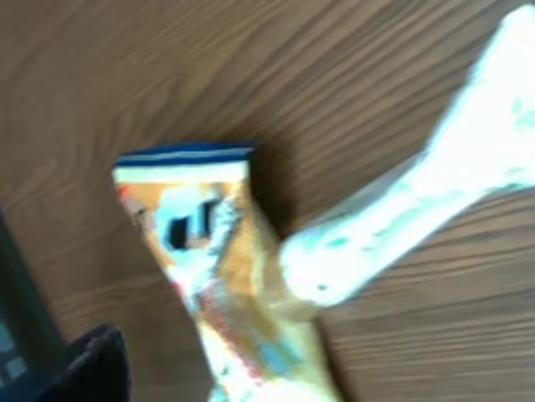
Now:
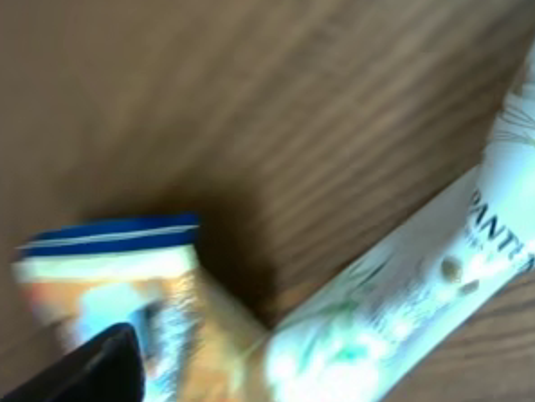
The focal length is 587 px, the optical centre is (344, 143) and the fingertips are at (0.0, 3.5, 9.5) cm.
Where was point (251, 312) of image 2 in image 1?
[273, 231]
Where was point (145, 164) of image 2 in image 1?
[216, 112]
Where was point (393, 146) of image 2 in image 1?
[392, 119]
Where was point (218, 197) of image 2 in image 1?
[267, 140]
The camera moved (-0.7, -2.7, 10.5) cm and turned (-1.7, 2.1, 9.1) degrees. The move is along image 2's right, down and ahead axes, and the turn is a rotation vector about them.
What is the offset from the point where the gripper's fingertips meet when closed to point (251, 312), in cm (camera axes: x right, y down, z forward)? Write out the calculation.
Match in image 1: (273, 231)
Lens distortion: small
Corrected for the turn = (273, 231) rotated by (1.7, -2.1, -9.1) degrees = (265, 226)
Disparity in y = 226 - 312 = -86 px
Pixels from centre = 226 - 143 = 83 px
Depth = (focal length * move down - pixels from centre * move ahead) / disparity = (587 * (-2.7) - 83 * 10.5) / (-86) = (-1584.9 - 871.5) / (-86) = -2456.4 / (-86) = 28.6 cm
Right of the camera = (x - centre x) * depth / focal length = (251 - 344) * 28.6 / 587 = -4.5 cm
Down from the camera = (y - centre y) * depth / focal length = (312 - 143) * 28.6 / 587 = 8.2 cm
From the fingertips = (right, down, depth) - fingertips = (-4.5, 8.2, 28.6) - (0.0, 3.5, 9.5) = (-4.5, 4.7, 19.1) cm
Between the fingers? no
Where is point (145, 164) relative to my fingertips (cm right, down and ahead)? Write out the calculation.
Match in image 1: (216, 112)
Lens distortion: small
Corrected for the turn = (216, 112) rotated by (1.7, -2.1, -9.1) degrees = (188, 117)
Disparity in y = 117 - 164 = -47 px
Pixels from centre = 117 - 143 = -26 px
Depth = (focal length * move down - pixels from centre * move ahead) / disparity = (587 * (-2.7) - (-26) * 10.5) / (-47) = (-1584.9 - (-273)) / (-47) = -1311.9 / (-47) = 27.9 cm
Right of the camera = (x - centre x) * depth / focal length = (145 - 344) * 27.9 / 587 = -9.5 cm
Down from the camera = (y - centre y) * depth / focal length = (164 - 143) * 27.9 / 587 = 1.0 cm
From the fingertips = (right, down, depth) - fingertips = (-9.5, 1.0, 27.9) - (0.0, 3.5, 9.5) = (-9.5, -2.5, 18.4) cm
Between the fingers? no
